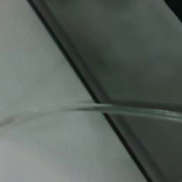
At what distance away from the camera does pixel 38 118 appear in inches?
8.26

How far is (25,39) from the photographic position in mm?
221

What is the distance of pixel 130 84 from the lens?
0.21 metres

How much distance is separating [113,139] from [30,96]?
0.05 meters

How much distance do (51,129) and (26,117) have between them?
0.047ft

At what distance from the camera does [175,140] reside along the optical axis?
198 millimetres

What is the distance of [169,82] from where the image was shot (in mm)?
205

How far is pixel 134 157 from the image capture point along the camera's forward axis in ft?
0.65

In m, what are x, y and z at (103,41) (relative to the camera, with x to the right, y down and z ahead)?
(0.006, -0.025, 0.213)

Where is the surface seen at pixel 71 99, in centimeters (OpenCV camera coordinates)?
(-1.0, 0.4, 21.0)

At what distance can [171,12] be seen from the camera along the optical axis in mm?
213

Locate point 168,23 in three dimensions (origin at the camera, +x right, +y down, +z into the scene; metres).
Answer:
(0.040, -0.035, 0.212)

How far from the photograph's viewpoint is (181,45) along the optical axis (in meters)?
0.21

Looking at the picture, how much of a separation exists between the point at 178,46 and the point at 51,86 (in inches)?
2.67

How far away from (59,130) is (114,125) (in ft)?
0.09

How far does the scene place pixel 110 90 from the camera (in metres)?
0.21
